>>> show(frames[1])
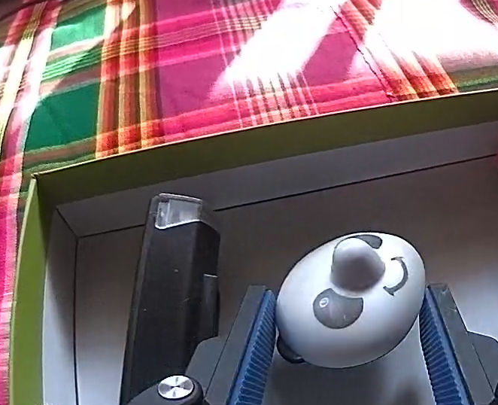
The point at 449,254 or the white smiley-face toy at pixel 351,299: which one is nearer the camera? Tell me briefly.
It looks like the white smiley-face toy at pixel 351,299 is nearer.

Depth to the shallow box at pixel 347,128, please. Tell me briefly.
13.8 centimetres, roughly.

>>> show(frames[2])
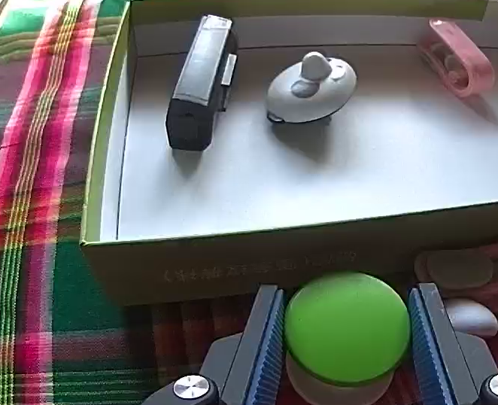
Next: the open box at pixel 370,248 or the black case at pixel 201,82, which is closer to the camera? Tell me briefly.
The open box is the nearer one.

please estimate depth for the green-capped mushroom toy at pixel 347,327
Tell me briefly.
Looks like 11.3 centimetres.

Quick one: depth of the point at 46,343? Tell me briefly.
The point at 46,343 sits about 14.3 centimetres away.

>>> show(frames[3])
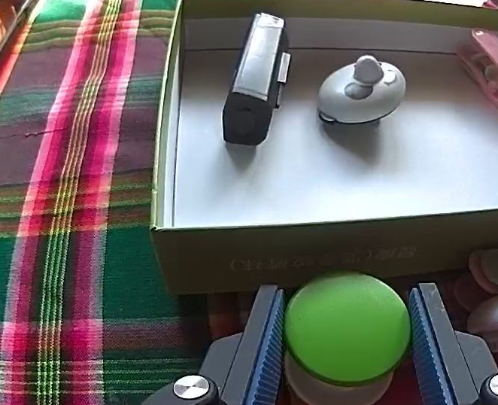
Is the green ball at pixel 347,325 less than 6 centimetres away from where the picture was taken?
no

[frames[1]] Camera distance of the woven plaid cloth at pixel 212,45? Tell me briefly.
Its depth is about 21.8 centimetres.

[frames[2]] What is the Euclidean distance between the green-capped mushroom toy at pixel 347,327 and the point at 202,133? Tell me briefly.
10.0 centimetres

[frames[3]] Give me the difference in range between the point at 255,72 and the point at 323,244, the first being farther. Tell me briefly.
Roughly 5.1 centimetres farther from the camera.

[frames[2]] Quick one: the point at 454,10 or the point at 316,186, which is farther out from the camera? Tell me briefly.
The point at 454,10, by depth.

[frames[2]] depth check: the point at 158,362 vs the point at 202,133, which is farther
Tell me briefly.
The point at 202,133, it's more distant.

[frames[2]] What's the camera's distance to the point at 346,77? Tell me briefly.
19.1 centimetres or so.

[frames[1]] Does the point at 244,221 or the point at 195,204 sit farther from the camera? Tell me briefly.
Looks like the point at 244,221.

